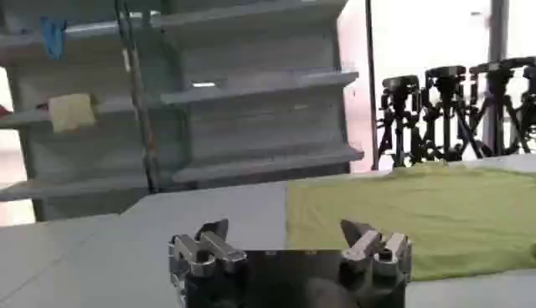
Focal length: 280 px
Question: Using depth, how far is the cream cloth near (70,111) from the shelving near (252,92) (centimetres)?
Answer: Approximately 82 cm

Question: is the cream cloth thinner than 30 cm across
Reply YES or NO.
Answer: YES

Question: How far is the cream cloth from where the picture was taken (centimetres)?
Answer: Approximately 123 cm

